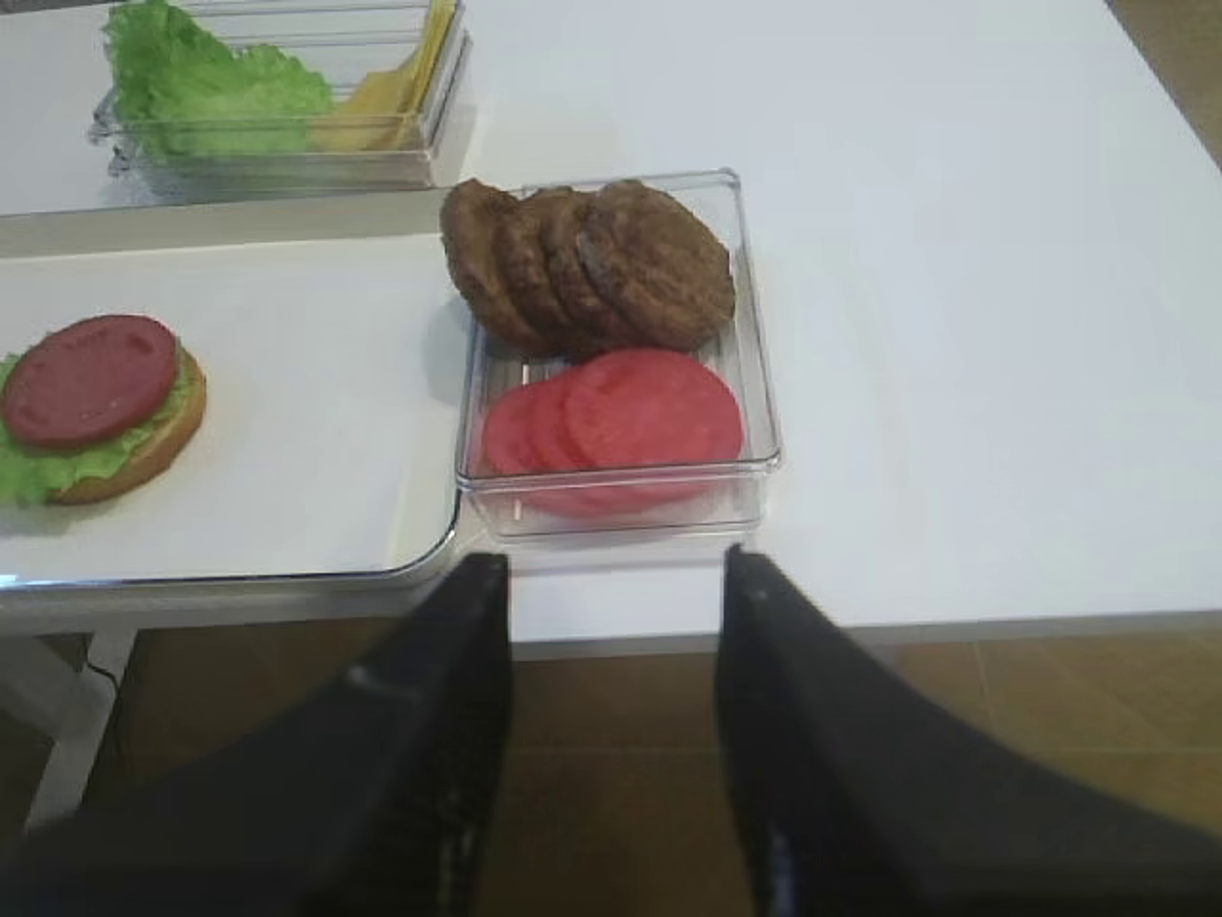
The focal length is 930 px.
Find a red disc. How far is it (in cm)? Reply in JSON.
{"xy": [96, 381], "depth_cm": 44.8}
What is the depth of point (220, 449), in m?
0.453
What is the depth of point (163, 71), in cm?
52.9
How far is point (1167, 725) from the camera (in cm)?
113.1
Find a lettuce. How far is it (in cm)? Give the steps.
Position in the image: (180, 77)
Endpoints: (115, 80), (317, 73)
Size in pixels = √((317 − 115)² + (80 − 73)²) = 202 px
Actual size ≈ 11.8 cm
Depth = focal length × actual size ÷ size in pixels = 930 × 11.8 ÷ 202 = 54.3 cm
